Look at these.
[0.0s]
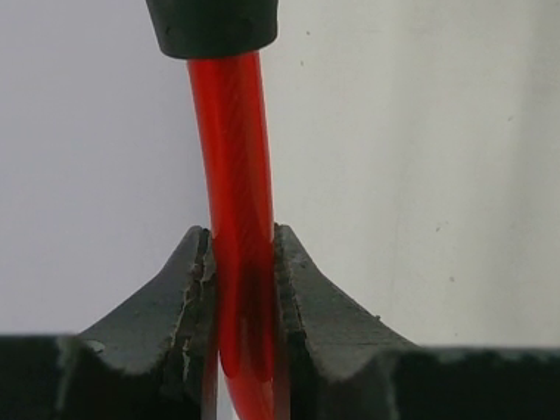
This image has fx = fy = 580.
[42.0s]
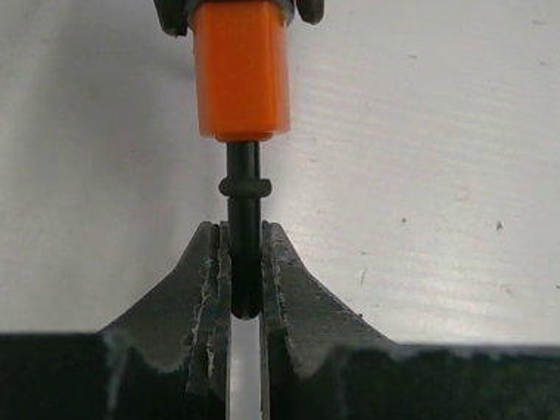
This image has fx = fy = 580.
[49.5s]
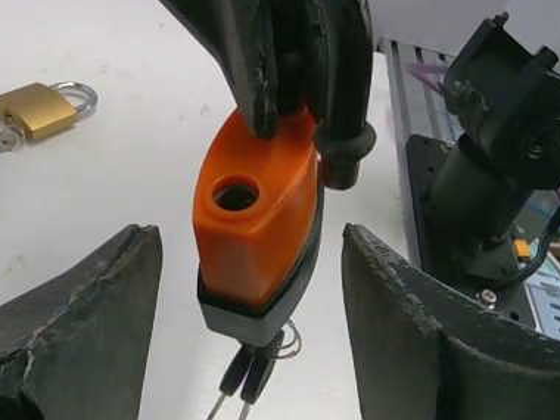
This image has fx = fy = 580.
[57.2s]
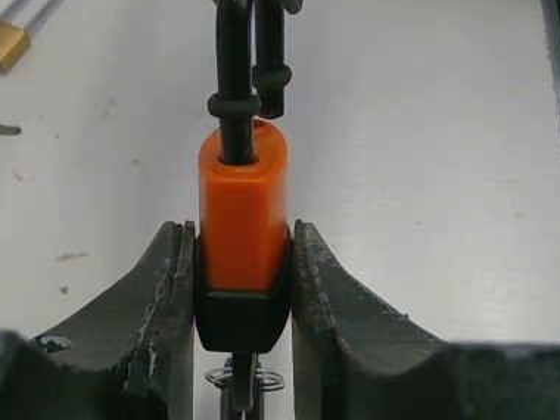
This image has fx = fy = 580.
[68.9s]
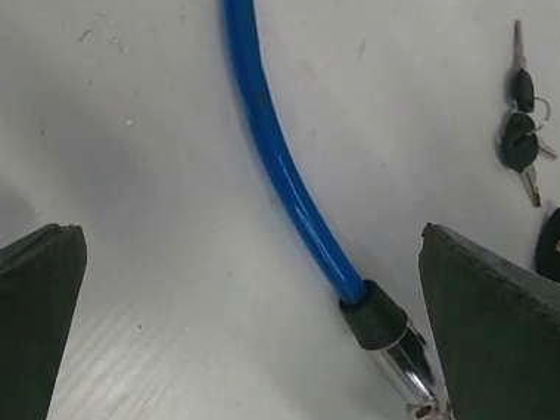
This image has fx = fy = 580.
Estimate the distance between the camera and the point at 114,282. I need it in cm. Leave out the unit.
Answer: 20.3
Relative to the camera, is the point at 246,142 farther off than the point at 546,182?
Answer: no
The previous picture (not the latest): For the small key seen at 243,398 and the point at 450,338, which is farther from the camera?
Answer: point at 450,338
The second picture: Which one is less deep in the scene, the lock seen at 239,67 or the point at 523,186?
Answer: lock seen at 239,67
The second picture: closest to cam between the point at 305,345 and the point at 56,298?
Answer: point at 305,345
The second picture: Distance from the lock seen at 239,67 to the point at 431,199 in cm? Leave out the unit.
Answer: 9.1
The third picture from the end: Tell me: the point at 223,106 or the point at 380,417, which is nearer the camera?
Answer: point at 380,417
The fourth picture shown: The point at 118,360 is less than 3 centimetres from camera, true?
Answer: no
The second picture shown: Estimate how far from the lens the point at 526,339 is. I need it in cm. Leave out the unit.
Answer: 16.7
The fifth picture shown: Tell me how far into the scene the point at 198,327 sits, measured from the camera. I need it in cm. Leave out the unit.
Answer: 22.2
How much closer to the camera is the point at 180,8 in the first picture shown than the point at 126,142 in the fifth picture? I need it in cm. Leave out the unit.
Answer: 12.1
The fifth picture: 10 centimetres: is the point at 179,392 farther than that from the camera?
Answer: yes
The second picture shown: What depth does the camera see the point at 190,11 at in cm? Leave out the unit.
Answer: 11.1
